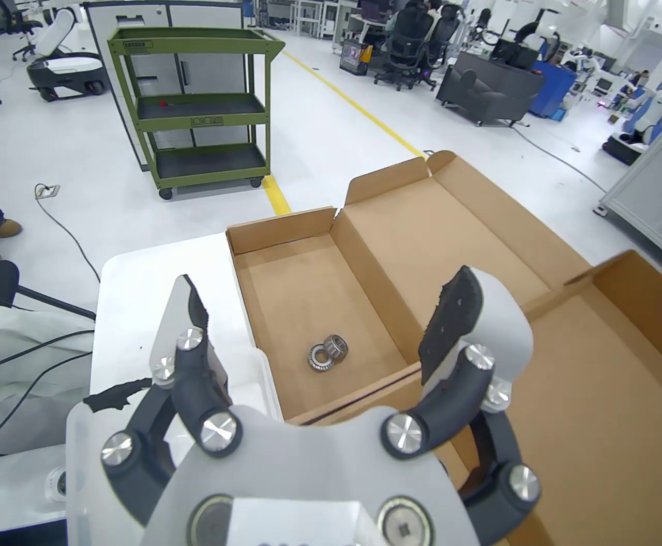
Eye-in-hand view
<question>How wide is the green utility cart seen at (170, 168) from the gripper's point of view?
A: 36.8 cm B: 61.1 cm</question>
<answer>B</answer>
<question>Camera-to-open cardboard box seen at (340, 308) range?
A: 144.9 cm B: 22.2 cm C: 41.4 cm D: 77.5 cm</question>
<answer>C</answer>
